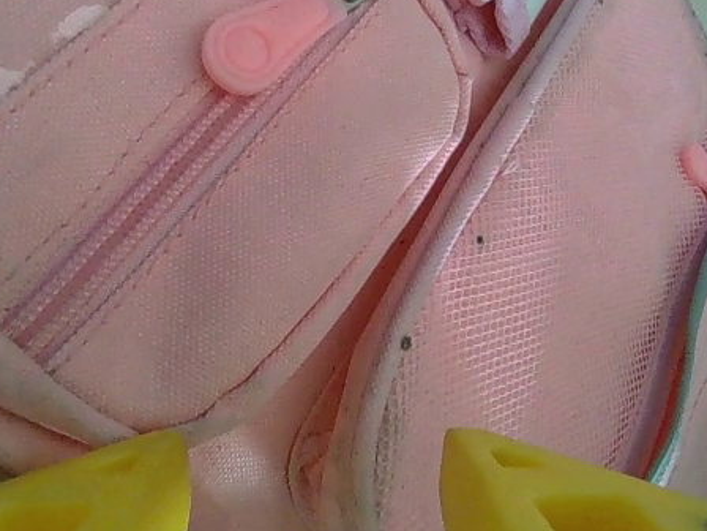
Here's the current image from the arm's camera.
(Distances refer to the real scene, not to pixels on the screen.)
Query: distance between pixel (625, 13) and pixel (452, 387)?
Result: 13.7 centimetres
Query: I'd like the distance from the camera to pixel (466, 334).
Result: 13.2 centimetres
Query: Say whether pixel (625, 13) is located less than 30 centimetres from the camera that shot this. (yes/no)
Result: Yes
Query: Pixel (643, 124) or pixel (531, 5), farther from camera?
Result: Pixel (643, 124)
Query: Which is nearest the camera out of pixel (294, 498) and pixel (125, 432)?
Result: Pixel (125, 432)
